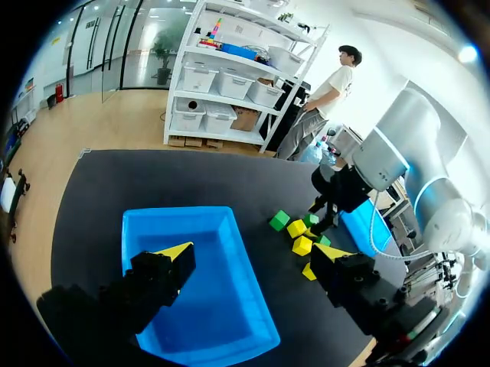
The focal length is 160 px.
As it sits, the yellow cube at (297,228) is 0.03 meters tall.
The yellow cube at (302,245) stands 0.03 meters high.
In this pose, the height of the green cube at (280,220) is 0.03 meters.
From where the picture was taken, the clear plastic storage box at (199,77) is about 1.03 meters away.
